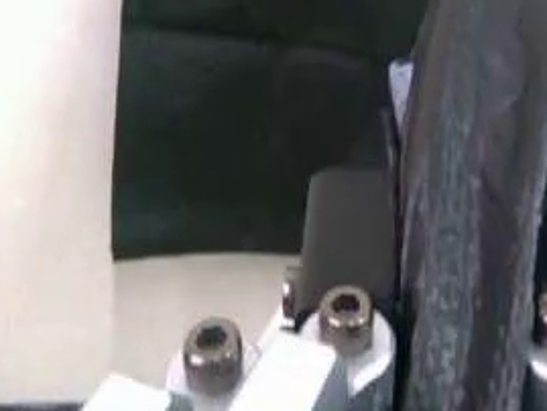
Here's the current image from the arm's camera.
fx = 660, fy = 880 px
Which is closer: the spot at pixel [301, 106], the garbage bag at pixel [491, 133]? The garbage bag at pixel [491, 133].
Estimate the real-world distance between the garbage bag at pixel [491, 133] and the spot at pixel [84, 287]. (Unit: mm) Approx. 442 mm.
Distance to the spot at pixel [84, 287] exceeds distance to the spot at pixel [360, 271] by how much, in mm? Approx. 401 mm.
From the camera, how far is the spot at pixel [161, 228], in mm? Approx. 424 mm.
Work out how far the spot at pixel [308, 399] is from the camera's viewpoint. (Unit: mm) Approx. 74 mm.
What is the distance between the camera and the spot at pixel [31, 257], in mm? Approx. 476 mm.
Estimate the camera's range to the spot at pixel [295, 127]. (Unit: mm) Approx. 415 mm.
